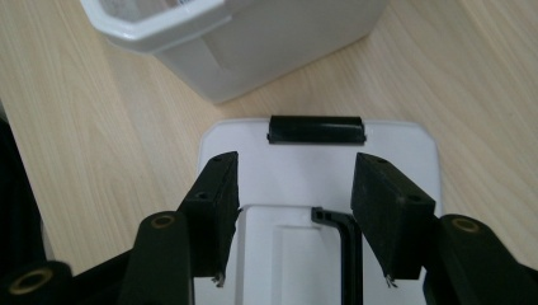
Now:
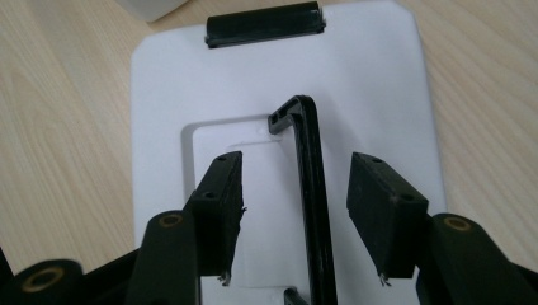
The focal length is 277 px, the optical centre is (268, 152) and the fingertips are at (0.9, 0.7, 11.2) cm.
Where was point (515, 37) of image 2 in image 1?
[512, 162]
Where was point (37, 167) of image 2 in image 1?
[102, 211]
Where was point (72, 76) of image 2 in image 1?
[142, 138]
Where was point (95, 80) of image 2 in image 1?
[162, 145]
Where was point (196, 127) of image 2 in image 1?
[249, 206]
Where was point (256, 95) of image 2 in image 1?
[304, 189]
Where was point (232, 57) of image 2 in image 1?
[288, 154]
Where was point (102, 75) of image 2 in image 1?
[168, 140]
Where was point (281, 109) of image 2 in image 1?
[326, 213]
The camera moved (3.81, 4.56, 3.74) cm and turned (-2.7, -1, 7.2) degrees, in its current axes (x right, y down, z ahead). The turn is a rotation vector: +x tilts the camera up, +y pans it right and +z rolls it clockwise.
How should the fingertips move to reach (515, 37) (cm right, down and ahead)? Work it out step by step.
Same point in image 1: (512, 162)
Lens distortion: small
Corrected for the turn = (512, 162) rotated by (2.7, 1, -7.2) degrees = (520, 118)
Parallax in y = 118 − 37 = 81 px
Pixels from centre = 118 − 152 = -34 px
Depth = (focal length × move down − pixels from centre × move ahead) / parallax = (277 × 4.56 − (-34) × 3.74) / 81 = (1263.12 − (-127.16)) / 81 = 1390.28 / 81 = 17.2 cm
Right of the camera ≈ 15.5 cm
Down from the camera ≈ -7.2 cm
Offset = (right, down, depth) − fingertips = (15.5, -7.2, 17.2) − (0.9, 0.7, 11.2) = (14.6, -7.9, 6.0) cm
Is that point where the fingertips would close? no
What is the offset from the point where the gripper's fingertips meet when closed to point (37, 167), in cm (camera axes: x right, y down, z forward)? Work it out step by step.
Same point in image 1: (102, 211)
Lens distortion: small
Corrected for the turn = (102, 211) rotated by (2.7, 1, -7.2) degrees = (118, 217)
Parallax in x = 118 − 37 = 81 px
Pixels from centre = 118 − 268 = -150 px
Depth = (focal length × move right − pixels from centre × move ahead) / parallax = (277 × 3.81 − (-150) × 3.74) / 81 = (1055.37 − (-561)) / 81 = 1616.37 / 81 = 20.0 cm
Right of the camera ≈ -16.9 cm
Down from the camera ≈ 1.1 cm
Offset = (right, down, depth) − fingertips = (-16.9, 1.1, 20.0) − (0.9, 0.7, 11.2) = (-17.8, 0.4, 8.8) cm
Is that point where the fingertips would close? no
